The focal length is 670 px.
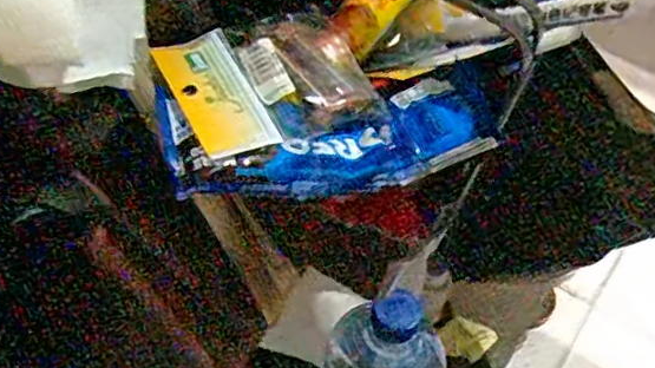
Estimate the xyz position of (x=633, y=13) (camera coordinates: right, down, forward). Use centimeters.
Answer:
(71.3, -40.3, 155.9)

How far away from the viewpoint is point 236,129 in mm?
245

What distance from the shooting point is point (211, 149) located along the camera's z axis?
240 mm

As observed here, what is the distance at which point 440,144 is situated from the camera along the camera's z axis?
0.885ft

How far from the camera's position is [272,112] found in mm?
261

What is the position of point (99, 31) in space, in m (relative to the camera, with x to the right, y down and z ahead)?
(-0.070, -0.047, 0.199)

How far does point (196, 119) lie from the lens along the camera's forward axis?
0.246 meters

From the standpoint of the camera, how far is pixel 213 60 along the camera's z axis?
0.868ft

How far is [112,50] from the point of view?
0.672 ft

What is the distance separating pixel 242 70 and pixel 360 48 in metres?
0.062

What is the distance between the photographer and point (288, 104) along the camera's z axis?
0.263 meters

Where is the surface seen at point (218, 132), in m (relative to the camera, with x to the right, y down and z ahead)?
(-0.040, -0.019, 0.243)

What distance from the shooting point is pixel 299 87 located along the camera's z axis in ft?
0.871
